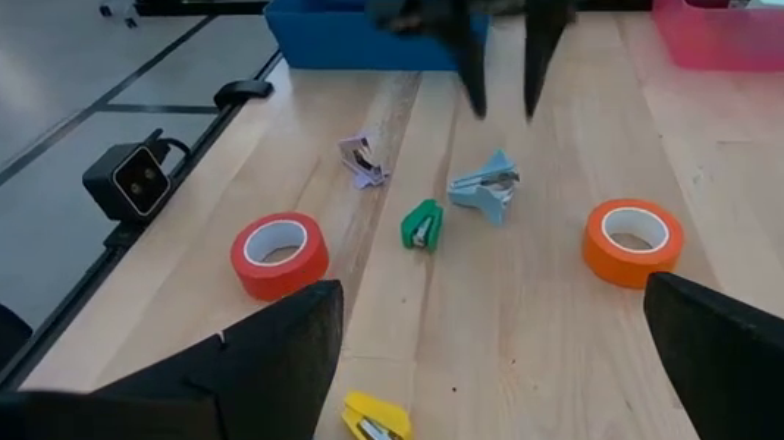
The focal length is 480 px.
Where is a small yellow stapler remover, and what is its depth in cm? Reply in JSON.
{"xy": [376, 420], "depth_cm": 23.7}
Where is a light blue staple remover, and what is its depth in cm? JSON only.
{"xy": [480, 191], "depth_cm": 35.1}
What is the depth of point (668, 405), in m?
0.25
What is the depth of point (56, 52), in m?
2.71
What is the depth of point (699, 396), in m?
0.09
